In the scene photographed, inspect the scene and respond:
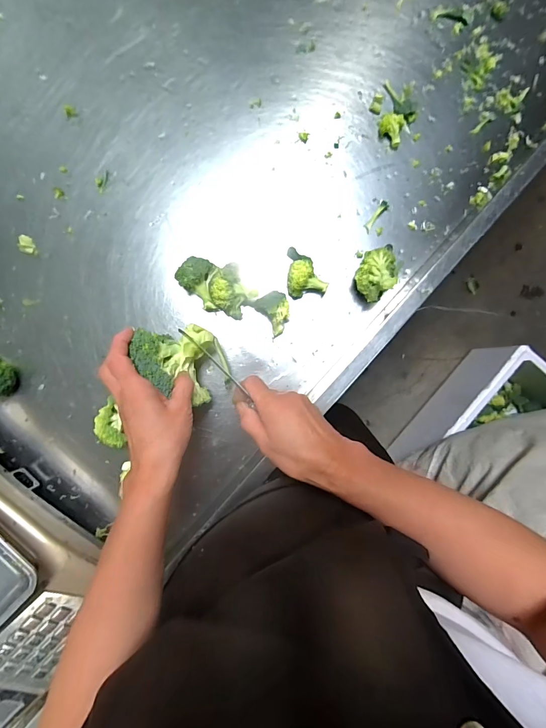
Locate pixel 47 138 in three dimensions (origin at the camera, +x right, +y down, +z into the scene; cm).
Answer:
(-29.6, -29.5, 47.0)

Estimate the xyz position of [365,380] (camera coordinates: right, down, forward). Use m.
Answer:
(0.332, 0.060, 1.283)

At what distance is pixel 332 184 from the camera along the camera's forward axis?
0.471 metres

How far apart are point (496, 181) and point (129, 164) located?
0.491 meters

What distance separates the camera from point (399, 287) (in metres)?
0.483

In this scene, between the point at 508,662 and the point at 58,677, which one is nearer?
the point at 508,662

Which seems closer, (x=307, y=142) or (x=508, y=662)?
(x=508, y=662)

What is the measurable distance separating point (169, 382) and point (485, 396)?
0.985 m

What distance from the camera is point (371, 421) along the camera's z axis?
1.277 m

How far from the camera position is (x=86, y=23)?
0.461 m

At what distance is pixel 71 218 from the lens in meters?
0.468

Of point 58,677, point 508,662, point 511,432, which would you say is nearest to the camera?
point 508,662

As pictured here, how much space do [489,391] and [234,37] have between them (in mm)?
1013

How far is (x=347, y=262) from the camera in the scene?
0.483 metres

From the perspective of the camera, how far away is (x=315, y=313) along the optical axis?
0.483 meters

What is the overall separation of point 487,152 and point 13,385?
27.36 inches

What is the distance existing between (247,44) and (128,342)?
427mm

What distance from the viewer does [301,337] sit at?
18.91 inches

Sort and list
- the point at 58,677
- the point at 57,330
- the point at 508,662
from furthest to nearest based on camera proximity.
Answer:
the point at 57,330, the point at 58,677, the point at 508,662

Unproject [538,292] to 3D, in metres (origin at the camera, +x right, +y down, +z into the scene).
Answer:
(0.954, -0.255, 1.288)

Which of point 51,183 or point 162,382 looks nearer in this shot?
point 162,382

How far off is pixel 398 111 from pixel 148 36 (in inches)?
13.48

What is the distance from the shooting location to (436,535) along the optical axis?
29.5cm
